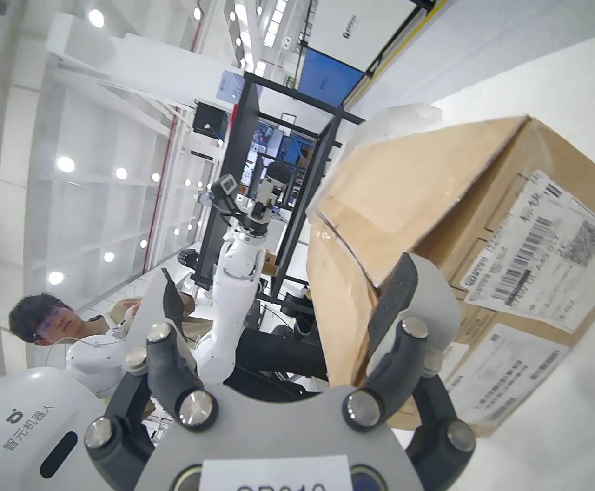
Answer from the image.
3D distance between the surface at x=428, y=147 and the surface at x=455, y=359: 17 cm
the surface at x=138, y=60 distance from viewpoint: 307 cm
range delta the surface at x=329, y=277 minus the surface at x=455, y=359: 13 cm
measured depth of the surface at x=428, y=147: 18 cm
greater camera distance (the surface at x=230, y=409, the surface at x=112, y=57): the surface at x=112, y=57
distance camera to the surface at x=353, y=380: 16 cm
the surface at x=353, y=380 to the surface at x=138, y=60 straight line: 463 cm
